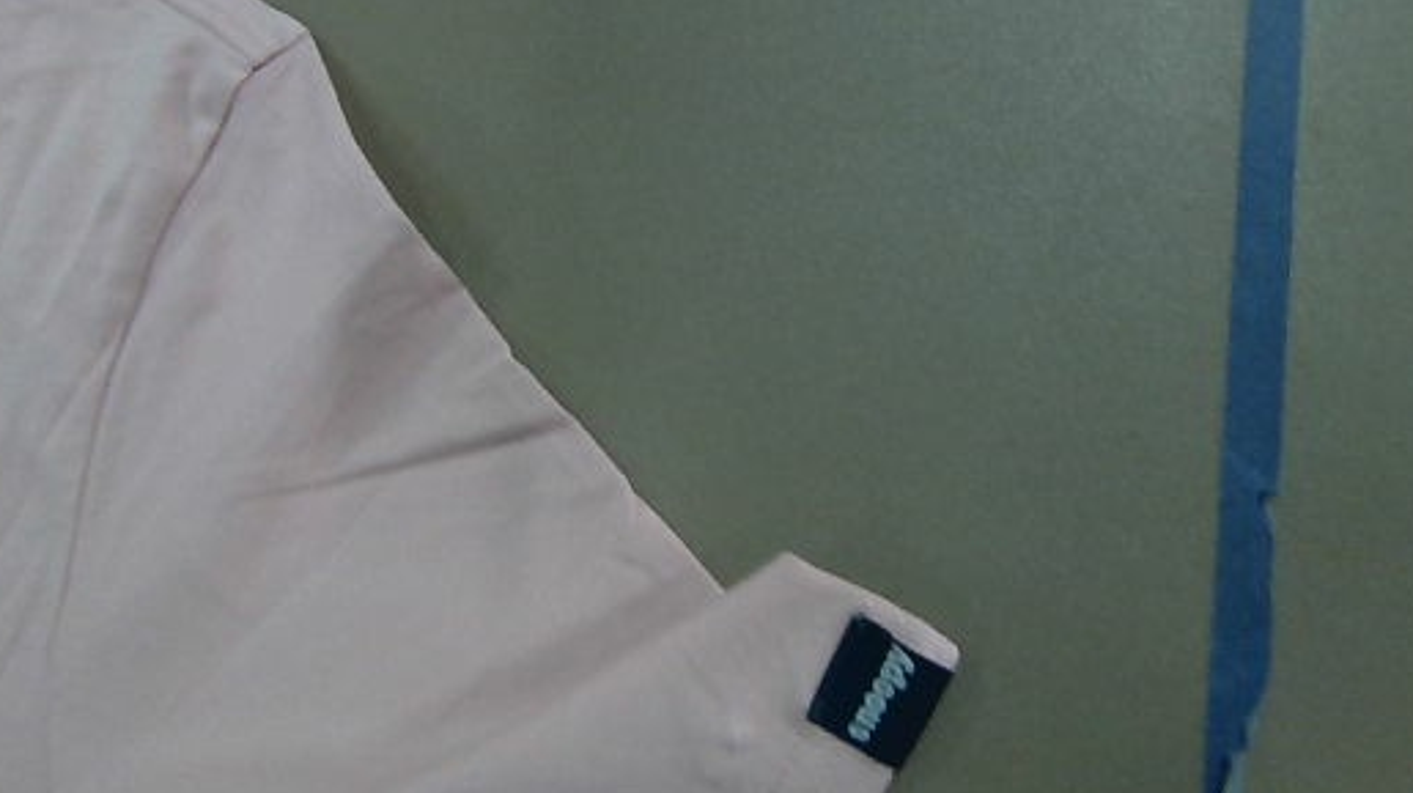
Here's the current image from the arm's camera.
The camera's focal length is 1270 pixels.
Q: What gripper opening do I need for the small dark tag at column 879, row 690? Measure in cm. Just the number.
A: 1.9
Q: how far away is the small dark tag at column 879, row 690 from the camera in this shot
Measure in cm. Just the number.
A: 22.5
